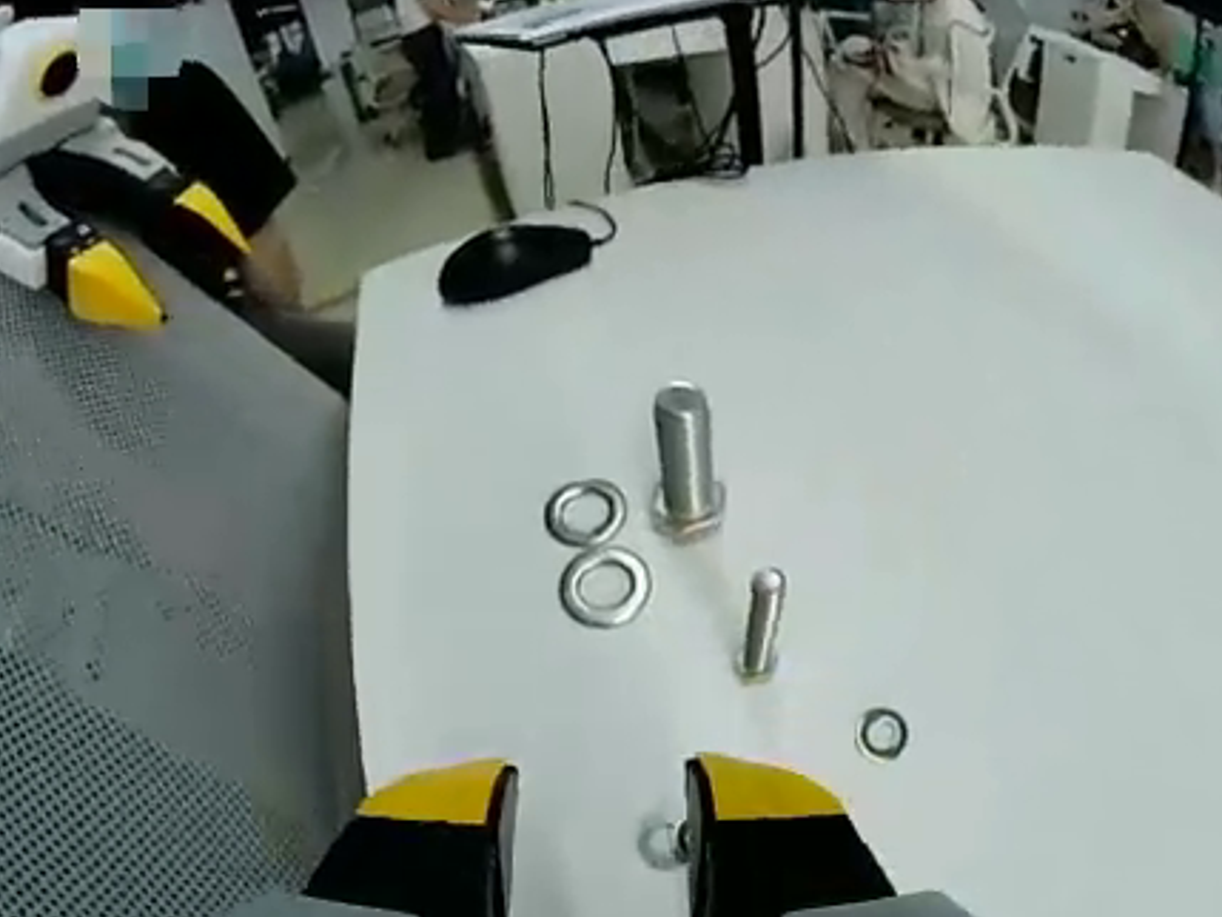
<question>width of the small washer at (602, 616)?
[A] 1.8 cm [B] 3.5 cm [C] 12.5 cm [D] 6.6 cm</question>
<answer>B</answer>
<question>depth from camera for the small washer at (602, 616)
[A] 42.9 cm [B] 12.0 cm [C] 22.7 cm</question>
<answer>C</answer>
